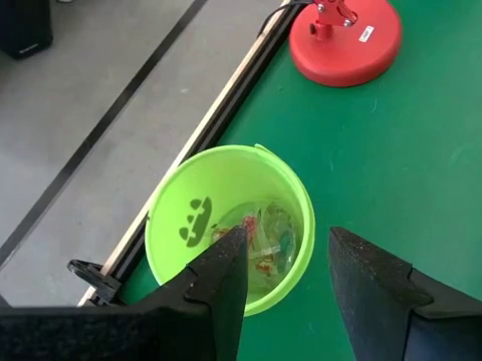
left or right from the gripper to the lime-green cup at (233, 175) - left
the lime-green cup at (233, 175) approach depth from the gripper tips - 23 cm
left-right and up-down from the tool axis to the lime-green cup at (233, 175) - left by 4 cm / down by 6 cm
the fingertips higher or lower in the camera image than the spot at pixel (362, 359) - higher
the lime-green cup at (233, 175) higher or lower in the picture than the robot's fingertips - higher
